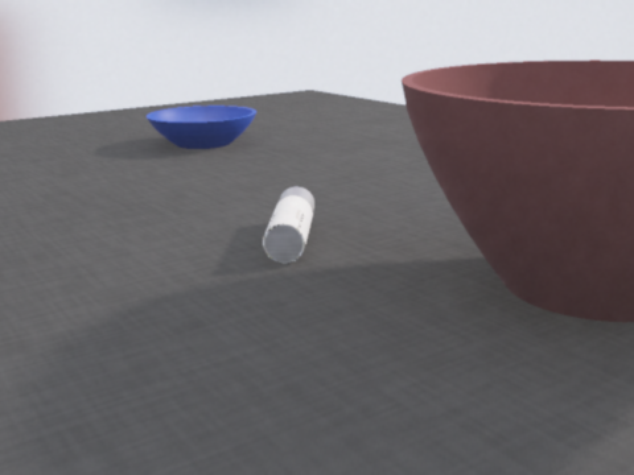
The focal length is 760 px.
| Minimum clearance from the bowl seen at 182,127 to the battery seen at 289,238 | 18.7cm |
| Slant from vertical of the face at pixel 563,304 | 36° |
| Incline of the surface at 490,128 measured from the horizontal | 78° |
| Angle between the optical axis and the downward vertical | 72° |
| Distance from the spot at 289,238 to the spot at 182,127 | 25.9cm |
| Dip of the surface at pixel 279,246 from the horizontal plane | 90° |
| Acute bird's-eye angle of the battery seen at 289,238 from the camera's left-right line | 86° |
